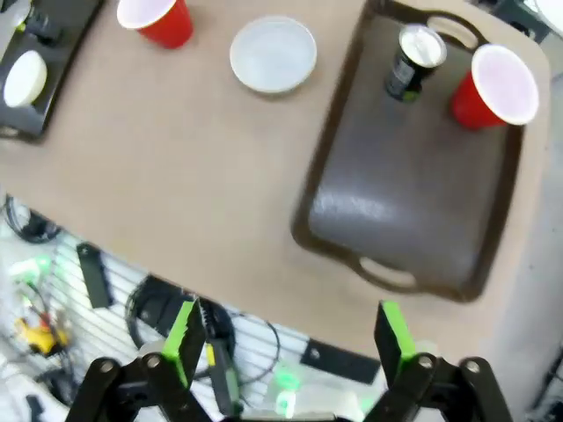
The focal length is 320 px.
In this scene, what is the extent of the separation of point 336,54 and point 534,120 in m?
0.342

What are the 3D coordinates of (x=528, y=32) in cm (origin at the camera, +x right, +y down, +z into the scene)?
(117.5, -89.9, 102.9)

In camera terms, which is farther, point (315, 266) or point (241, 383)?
point (241, 383)

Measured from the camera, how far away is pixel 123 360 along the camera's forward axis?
61.9 centimetres

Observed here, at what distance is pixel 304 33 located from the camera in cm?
38.0

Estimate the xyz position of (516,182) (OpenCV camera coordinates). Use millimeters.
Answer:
(329, -51, 371)

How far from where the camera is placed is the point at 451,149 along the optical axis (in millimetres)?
403

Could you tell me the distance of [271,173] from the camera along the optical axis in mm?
431

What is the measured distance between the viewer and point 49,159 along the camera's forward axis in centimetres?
46.7

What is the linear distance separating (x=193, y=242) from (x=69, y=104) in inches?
13.97

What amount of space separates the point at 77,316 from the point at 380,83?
0.792m

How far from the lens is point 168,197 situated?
44.6 centimetres

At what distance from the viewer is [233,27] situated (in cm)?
42.9

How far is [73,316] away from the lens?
2.063 ft

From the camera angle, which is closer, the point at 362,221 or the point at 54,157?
the point at 362,221

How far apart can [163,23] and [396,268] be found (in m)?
0.460

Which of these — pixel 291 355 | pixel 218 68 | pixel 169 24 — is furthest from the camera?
pixel 291 355

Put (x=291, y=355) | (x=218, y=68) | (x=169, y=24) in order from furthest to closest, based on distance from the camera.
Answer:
(x=291, y=355) → (x=218, y=68) → (x=169, y=24)

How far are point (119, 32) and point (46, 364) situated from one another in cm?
83.1

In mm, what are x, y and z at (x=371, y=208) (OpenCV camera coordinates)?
(115, -12, 418)

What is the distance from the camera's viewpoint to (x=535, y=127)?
390mm

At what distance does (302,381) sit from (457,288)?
0.348 m

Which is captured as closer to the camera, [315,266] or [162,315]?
[315,266]
